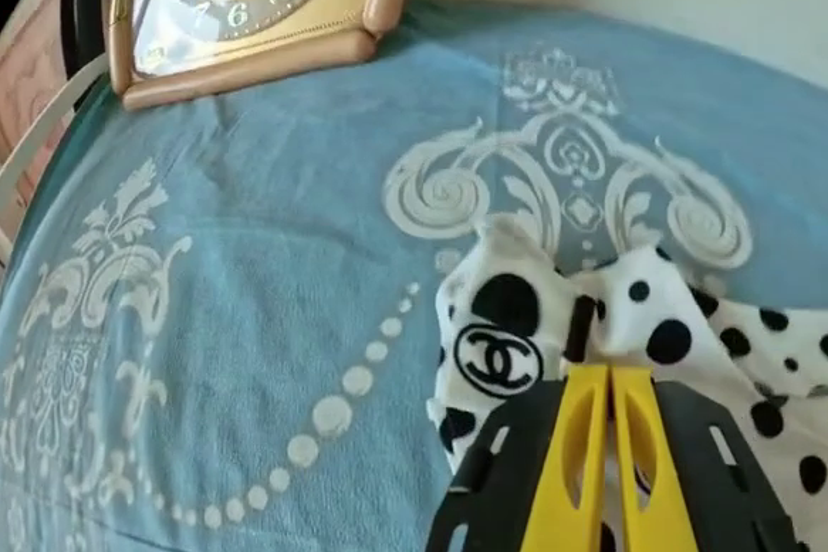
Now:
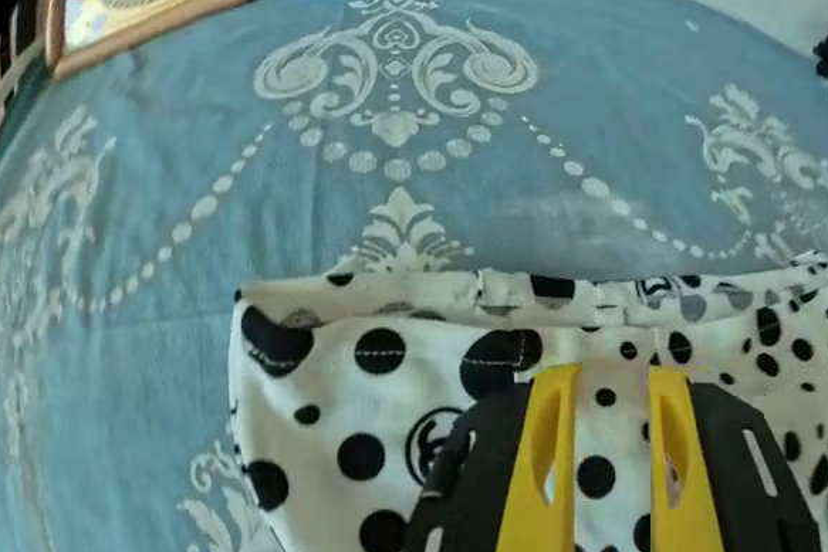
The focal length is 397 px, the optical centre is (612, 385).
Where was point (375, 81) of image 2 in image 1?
[561, 231]
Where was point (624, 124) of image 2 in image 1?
out of view
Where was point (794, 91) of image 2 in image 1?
out of view
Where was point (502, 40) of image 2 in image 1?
[702, 176]
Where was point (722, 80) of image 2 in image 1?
out of view
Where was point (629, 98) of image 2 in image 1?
out of view
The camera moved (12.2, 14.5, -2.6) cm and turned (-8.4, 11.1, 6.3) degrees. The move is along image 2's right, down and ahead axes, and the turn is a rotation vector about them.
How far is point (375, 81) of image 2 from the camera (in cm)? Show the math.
Match in image 1: (561, 231)
Lens distortion: too large to triangulate
Estimated depth: about 27.1 cm
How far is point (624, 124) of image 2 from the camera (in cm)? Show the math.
Match in image 1: out of view, so can't triangulate
Estimated depth: about 37.6 cm
